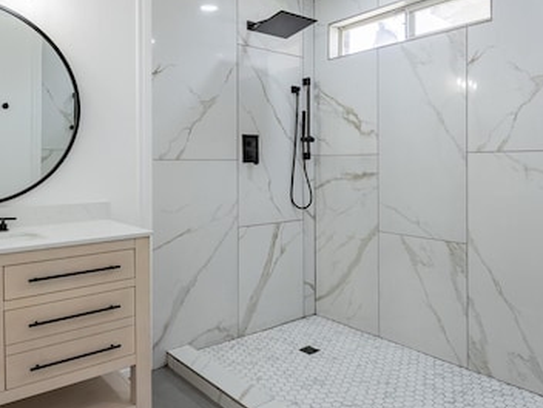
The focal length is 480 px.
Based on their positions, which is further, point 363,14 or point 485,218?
point 363,14

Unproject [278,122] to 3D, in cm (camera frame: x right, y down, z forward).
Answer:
(5, -60, 342)

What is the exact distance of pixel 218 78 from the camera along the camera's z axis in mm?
3044

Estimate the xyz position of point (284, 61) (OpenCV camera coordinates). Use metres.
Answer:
(0.10, -1.06, 3.42)

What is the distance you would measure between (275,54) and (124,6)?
44.9 inches

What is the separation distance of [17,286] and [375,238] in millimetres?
2162

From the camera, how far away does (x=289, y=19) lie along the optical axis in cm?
289

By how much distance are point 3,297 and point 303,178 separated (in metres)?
2.23

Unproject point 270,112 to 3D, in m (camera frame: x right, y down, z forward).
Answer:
(-0.01, -0.66, 3.36)

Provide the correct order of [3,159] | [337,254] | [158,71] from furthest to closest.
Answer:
[337,254]
[158,71]
[3,159]

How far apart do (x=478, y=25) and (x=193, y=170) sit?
1864 mm

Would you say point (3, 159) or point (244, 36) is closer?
point (3, 159)

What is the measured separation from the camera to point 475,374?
2.73 meters

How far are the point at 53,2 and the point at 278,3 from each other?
158 cm

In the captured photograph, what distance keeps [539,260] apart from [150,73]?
232 centimetres

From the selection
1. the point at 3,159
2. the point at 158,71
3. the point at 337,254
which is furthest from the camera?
the point at 337,254

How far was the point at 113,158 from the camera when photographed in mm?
2644

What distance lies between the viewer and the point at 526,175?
2441 millimetres

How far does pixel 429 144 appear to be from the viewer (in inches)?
112

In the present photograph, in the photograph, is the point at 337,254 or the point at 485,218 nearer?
the point at 485,218

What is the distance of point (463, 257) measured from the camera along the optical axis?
9.01ft

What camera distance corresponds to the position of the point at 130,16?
8.67 ft

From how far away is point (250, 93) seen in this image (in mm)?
3222
